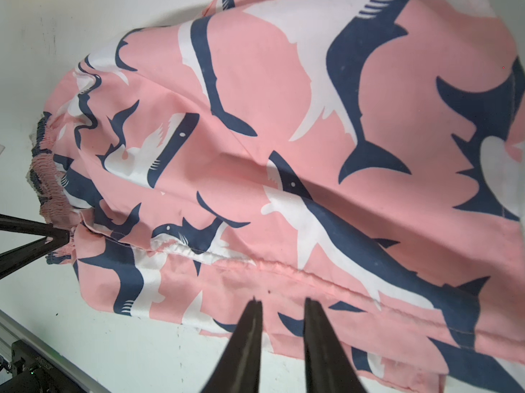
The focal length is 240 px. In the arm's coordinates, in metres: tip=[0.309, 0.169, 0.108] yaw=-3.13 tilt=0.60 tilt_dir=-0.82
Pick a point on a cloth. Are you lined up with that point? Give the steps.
Cloth: pixel (277, 151)
Where the gripper would land, going straight down: (322, 254)
Gap right in the picture ≈ -0.032 m
Gap up in the picture ≈ 0.065 m
Picture right, in the arm's axes = (cos(yaw), sin(yaw)) = (cos(-3.13), sin(-3.13)) = (-1.000, -0.012)
Picture up, in the arm's axes = (-sin(yaw), cos(yaw)) = (0.012, -1.000)
Move = gap right × picture right + gap up × picture up = -0.032 × (-1.000, -0.012) + 0.065 × (0.012, -1.000) = (0.033, -0.065) m
Target = tip + move = (0.309, 0.169) + (0.033, -0.065) = (0.342, 0.104) m
Distance to move = √(0.033² + (-0.065)²) = 0.073 m
Lined up (within 0.02 m)? 0.073 ≥ 0.02, so no
